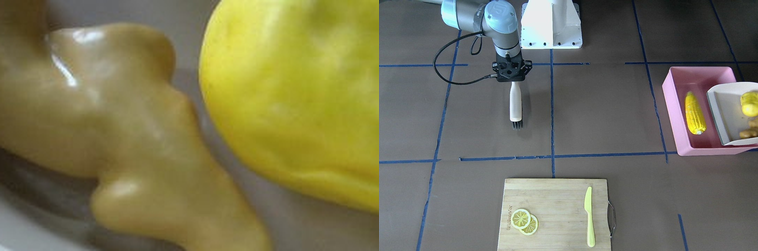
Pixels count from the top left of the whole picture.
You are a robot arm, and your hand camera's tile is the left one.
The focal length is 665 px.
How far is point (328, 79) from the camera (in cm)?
15.1
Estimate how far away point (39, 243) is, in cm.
15.9
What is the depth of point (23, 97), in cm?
16.5
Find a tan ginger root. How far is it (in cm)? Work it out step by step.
Location: (63, 89)
Endpoints: (23, 159), (145, 26)
Apparent size = √((145 - 23)² + (159 - 26)²) = 180 px
Physical size ≈ 4.7 cm
Depth = focal length × physical size / apparent size = 665 × 4.7 / 180 = 17.4 cm
